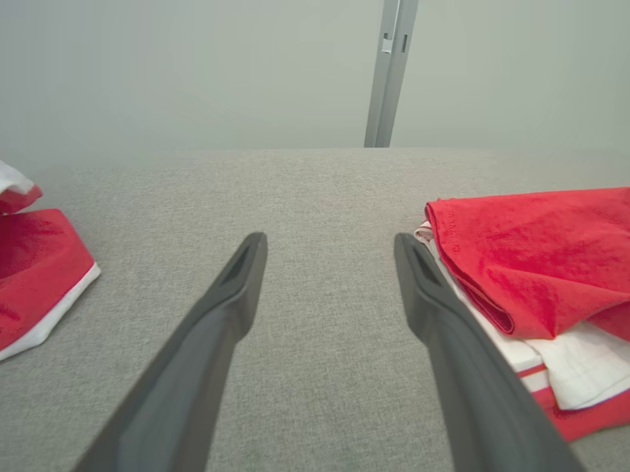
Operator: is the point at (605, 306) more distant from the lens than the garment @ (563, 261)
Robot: no
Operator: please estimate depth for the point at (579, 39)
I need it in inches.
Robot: 28.5 inches
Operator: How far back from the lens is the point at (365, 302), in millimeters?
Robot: 228 millimeters
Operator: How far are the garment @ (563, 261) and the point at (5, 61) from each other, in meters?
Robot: 0.904 meters
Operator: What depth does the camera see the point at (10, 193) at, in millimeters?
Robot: 192 millimeters
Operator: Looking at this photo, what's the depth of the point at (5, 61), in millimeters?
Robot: 564 millimeters
